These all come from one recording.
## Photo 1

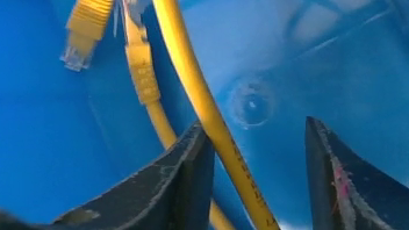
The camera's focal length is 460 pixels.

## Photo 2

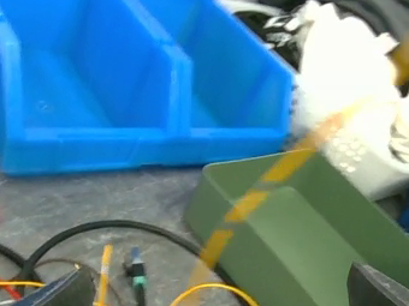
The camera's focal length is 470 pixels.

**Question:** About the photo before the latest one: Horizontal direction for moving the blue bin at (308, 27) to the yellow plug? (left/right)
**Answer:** left

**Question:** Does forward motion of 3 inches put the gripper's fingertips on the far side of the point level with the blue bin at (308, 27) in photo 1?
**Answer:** yes

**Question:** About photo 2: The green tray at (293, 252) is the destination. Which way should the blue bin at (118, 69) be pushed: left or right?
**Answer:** right

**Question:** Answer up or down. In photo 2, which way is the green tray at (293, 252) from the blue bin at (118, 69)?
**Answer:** down

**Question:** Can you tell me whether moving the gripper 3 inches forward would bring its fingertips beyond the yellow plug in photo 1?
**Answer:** yes

